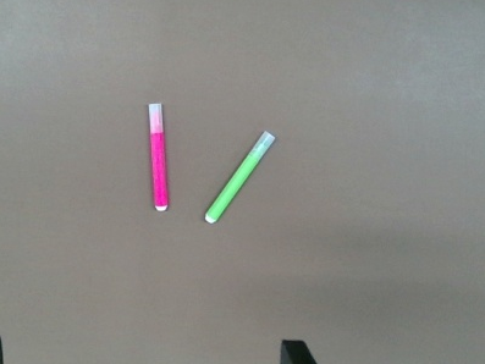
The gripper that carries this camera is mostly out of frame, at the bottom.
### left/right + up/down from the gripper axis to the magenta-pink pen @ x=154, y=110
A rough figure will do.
1cm left; 10cm up

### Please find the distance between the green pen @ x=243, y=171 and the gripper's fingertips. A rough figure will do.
44cm

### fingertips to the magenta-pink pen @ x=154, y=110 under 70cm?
yes

